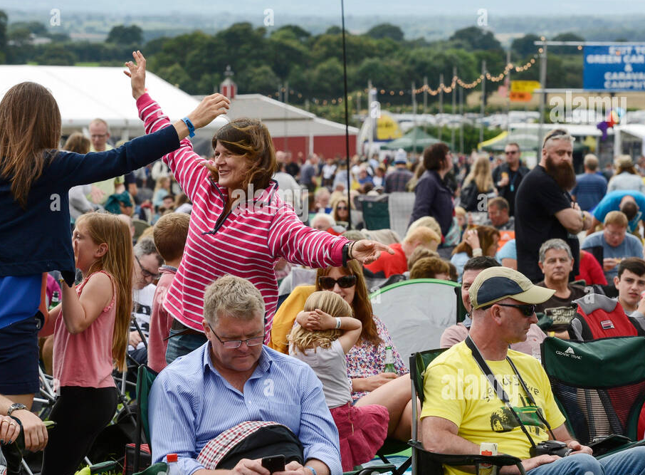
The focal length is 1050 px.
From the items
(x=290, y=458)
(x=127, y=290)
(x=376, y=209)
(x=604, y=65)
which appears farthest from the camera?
(x=604, y=65)

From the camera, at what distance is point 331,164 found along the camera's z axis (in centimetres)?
3722

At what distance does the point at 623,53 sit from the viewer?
129 feet

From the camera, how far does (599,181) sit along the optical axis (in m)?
15.1

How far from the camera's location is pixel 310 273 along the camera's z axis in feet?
26.3

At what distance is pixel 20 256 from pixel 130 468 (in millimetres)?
1112

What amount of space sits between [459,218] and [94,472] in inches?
358

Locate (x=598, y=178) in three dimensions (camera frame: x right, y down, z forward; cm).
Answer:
(390, -84, 1514)

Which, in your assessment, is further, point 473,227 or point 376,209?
point 376,209

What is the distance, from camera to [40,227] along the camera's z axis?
13.0ft

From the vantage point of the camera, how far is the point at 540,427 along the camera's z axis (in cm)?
432

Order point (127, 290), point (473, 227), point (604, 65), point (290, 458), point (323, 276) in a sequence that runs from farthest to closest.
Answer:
point (604, 65), point (473, 227), point (323, 276), point (127, 290), point (290, 458)

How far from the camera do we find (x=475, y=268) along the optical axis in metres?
5.74

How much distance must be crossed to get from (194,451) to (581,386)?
2185mm

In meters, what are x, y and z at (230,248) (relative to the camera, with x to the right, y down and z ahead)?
(-0.38, 0.04, 4.37)

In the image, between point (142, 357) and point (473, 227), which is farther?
point (473, 227)

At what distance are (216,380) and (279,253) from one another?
0.74 m

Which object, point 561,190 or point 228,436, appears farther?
point 561,190

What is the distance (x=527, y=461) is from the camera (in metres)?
4.07

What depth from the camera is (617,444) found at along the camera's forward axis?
4.81m

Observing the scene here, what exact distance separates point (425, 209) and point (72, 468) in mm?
6251

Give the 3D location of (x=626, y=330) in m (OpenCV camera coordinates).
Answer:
(1.75, 0.53, 6.16)

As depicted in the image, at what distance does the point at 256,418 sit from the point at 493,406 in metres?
0.97
